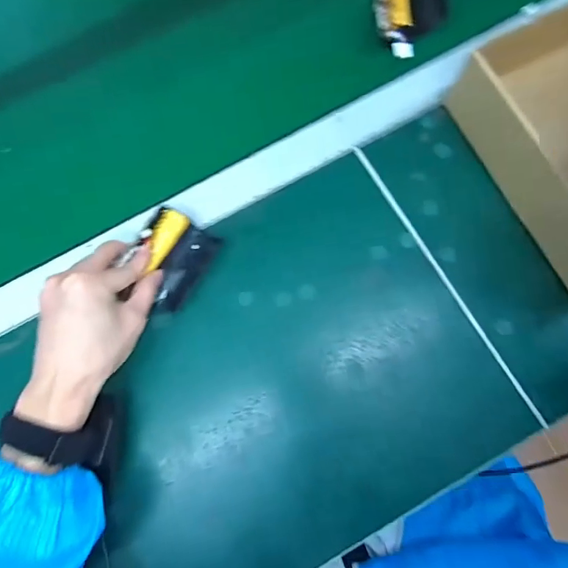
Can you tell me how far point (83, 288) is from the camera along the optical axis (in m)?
0.304

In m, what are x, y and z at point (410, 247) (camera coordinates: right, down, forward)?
(0.115, -0.034, 0.416)

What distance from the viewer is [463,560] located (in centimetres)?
35.2

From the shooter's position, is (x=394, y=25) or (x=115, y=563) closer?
(x=115, y=563)

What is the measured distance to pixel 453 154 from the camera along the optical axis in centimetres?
43.6

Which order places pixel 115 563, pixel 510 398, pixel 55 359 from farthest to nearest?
pixel 510 398, pixel 115 563, pixel 55 359

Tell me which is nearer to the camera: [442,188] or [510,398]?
[510,398]

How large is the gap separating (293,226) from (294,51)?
0.726 feet

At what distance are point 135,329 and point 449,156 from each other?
0.327 m

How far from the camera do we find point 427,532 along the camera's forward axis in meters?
0.423

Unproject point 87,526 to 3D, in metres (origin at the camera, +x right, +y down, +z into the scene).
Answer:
(-0.130, 0.160, 0.294)

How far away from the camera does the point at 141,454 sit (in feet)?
1.238

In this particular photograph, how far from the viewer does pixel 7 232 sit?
64.2 centimetres

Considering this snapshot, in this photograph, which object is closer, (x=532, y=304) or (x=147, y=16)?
(x=532, y=304)

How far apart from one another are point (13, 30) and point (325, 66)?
15.18 inches

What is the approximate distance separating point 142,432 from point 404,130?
37.2 cm

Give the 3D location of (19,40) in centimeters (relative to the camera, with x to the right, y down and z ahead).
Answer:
(-32.9, -30.4, 53.9)

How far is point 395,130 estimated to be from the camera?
17.52 inches

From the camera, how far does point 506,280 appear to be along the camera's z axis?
427 millimetres

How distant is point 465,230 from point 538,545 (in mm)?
254

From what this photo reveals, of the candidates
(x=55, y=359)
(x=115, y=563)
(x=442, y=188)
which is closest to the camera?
(x=55, y=359)

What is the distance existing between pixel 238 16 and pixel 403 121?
0.226 metres

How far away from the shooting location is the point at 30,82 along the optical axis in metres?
0.498
